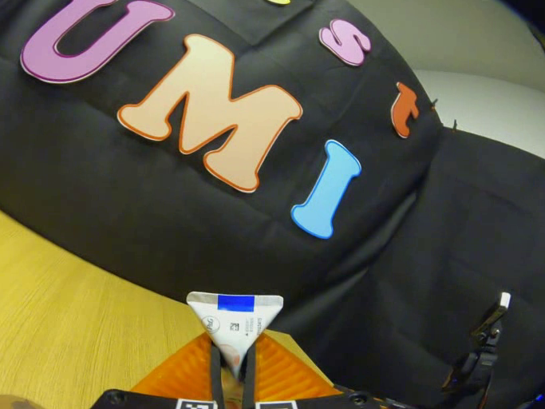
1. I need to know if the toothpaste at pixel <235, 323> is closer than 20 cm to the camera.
yep
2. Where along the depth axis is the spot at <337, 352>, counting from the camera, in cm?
72.5 cm
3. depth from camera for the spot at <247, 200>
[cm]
58.2 cm
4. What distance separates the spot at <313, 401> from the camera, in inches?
2.4 in
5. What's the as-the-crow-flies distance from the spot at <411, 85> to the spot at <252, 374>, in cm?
108.9 cm
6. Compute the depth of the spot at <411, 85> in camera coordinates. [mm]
788 mm
